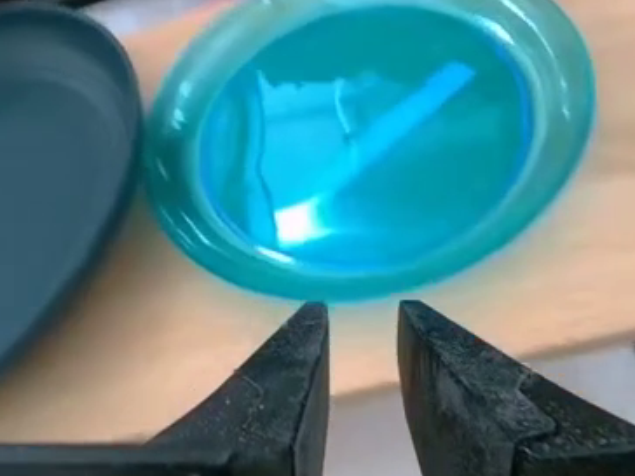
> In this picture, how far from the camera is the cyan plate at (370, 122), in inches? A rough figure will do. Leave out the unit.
8
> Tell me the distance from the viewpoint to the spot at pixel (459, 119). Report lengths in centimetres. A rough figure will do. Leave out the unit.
20
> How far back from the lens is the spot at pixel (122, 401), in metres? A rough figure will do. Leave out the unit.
0.18
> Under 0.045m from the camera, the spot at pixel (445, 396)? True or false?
False
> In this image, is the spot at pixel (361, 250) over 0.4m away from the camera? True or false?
False
